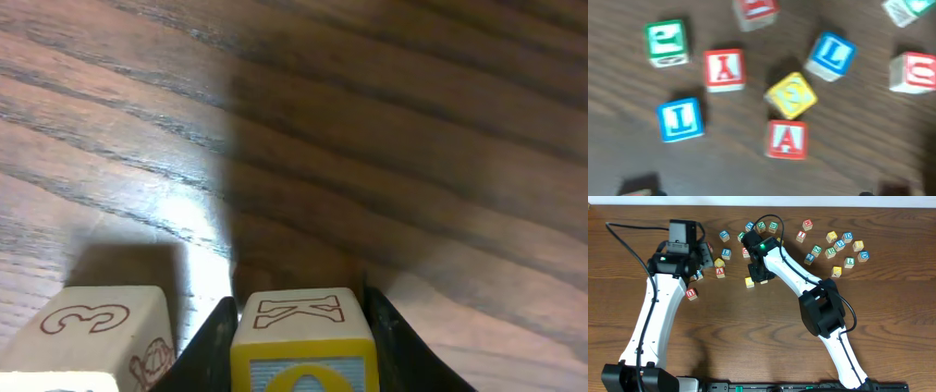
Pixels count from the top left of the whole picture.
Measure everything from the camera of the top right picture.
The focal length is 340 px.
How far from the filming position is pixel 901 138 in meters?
0.317

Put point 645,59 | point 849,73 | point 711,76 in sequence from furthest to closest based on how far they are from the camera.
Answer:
point 849,73 > point 645,59 > point 711,76

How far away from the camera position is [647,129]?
29.1 centimetres

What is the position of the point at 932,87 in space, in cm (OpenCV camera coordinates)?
(15.0, -0.9, 29.5)

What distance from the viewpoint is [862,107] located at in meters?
0.317

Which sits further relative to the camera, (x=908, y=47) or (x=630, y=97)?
(x=908, y=47)

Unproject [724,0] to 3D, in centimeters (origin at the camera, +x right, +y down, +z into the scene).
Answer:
(-3.5, -9.2, 31.5)

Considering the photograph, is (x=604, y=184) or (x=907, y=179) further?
(x=907, y=179)

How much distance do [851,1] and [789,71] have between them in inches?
3.76

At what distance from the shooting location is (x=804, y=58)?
317 mm

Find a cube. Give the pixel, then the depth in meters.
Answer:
[787,139], 0.274 meters

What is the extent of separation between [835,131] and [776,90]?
73 millimetres

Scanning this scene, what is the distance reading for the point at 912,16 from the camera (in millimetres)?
307

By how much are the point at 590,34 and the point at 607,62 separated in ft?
0.098

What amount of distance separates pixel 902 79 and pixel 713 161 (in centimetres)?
18.1

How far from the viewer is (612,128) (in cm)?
28.7

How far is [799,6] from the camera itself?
1.061ft

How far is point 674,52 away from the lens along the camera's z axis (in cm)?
27.2
